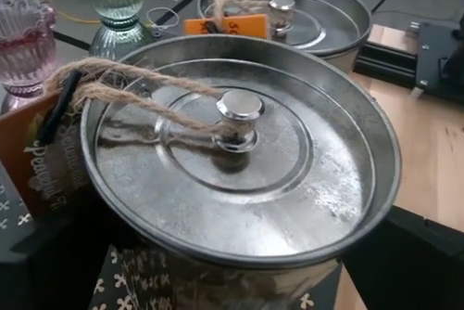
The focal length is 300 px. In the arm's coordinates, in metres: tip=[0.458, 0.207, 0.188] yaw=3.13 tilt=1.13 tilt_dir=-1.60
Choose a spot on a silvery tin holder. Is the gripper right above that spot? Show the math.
Silvery tin holder: at (239, 152)
Spot straight below the gripper: (222, 198)
Error right in the picture ~ 0.003 m
Error up in the picture ~ -0.003 m
Picture right, in the arm's axes = (cos(yaw), sin(yaw)) = (cos(3.13), sin(3.13)) = (-1.000, 0.012)
Picture up, in the arm's axes = (-sin(yaw), cos(yaw)) = (-0.012, -1.000)
Move = error right * picture right + error up * picture up = 0.003 * (-1.000, 0.012) + (-0.003) * (-0.012, -1.000) = (-0.003, 0.003) m
Target = tip + move = (0.458, 0.207) + (-0.003, 0.003) = (0.455, 0.210) m
Length of the move = sqrt((-0.003)**2 + 0.003**2) = 0.004 m
Lined up (within 0.02 m)? 0.004 < 0.02, so yes
